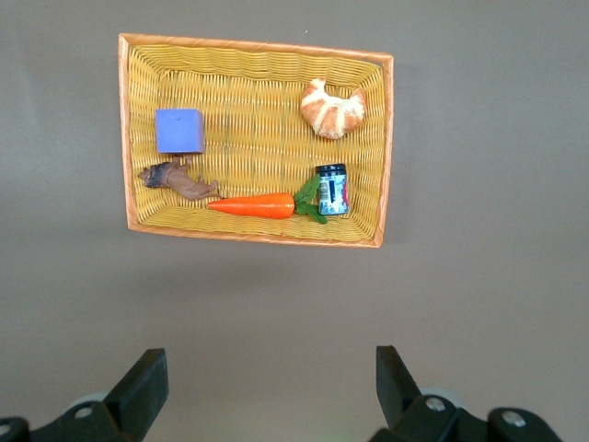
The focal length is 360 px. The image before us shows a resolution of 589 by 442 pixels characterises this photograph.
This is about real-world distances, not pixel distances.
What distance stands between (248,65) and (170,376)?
0.545 m

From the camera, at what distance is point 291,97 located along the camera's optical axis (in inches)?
22.61

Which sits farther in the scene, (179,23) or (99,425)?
(179,23)

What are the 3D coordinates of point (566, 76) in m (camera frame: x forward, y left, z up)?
(0.572, -0.437, 0.236)

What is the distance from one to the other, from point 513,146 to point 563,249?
0.203 m

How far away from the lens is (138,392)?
0.121m

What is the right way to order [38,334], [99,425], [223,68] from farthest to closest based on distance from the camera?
1. [38,334]
2. [223,68]
3. [99,425]

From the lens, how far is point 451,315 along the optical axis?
0.631 meters

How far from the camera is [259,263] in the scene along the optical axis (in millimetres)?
613

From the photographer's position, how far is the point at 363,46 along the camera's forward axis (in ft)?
1.853

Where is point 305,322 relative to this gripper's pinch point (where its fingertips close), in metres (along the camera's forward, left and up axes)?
(0.464, -0.026, -0.117)

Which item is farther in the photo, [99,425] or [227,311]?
[227,311]

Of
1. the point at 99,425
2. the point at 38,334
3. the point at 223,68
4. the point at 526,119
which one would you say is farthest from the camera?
the point at 38,334

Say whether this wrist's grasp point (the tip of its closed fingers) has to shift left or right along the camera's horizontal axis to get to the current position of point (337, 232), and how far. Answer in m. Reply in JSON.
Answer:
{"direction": "right", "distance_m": 0.076}

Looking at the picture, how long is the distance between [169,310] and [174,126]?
0.316 metres

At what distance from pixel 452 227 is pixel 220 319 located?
0.433m

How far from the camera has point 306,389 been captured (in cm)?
64.4

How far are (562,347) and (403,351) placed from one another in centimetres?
29.2

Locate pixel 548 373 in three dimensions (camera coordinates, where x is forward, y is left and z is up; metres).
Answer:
(0.648, -0.464, -0.277)

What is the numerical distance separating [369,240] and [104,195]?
1.465ft

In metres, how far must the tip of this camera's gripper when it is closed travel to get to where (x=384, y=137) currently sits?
0.436

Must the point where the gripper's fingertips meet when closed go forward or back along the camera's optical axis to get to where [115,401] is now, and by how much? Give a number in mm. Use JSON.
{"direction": "back", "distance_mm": 51}

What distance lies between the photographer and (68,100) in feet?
1.890

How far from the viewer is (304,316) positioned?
24.67 inches

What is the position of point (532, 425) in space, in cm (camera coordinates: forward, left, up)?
(9.2, -6.1, -5.3)

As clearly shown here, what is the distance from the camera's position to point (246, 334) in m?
0.630

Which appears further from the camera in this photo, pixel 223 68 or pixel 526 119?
pixel 526 119
